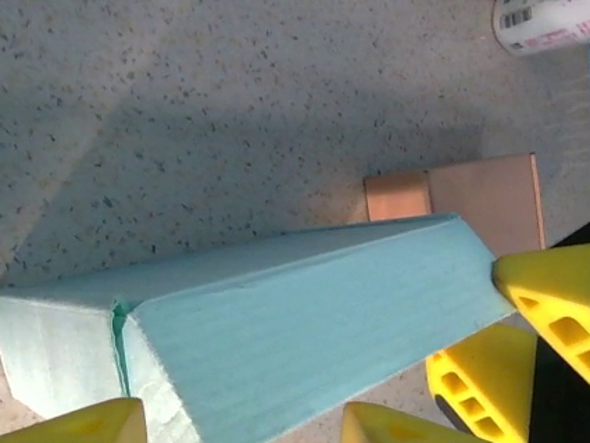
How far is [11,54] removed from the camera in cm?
19.8

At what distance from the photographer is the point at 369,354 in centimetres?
14.4

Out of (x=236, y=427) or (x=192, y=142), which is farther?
(x=192, y=142)

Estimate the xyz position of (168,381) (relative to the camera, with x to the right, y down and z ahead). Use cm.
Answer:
(-2.6, 3.3, 10.8)

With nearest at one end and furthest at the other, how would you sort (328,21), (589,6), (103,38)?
(103,38), (328,21), (589,6)

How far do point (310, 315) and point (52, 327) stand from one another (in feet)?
0.241

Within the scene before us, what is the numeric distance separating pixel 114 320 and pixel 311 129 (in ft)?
0.709

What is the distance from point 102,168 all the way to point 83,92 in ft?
0.106

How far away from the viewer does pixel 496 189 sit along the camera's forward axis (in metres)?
0.374

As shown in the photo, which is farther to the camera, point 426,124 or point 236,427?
point 426,124

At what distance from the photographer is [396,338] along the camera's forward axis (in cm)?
15.5

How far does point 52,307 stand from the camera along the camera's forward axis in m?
0.145

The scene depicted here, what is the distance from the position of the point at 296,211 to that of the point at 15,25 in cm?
16.4

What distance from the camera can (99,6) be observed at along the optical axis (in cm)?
22.6

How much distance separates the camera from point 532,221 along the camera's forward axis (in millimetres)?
410

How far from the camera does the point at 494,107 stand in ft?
1.562

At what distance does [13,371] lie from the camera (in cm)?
18.1

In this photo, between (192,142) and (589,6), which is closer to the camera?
(192,142)

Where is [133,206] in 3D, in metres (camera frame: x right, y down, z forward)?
(-0.071, -0.007, 0.231)

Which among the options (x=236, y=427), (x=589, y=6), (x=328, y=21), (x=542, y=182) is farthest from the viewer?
(x=542, y=182)

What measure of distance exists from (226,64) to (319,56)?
7.2 cm

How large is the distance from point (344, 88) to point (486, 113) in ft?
0.590

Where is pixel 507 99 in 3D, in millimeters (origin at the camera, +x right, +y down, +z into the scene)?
(184, -106, 494)
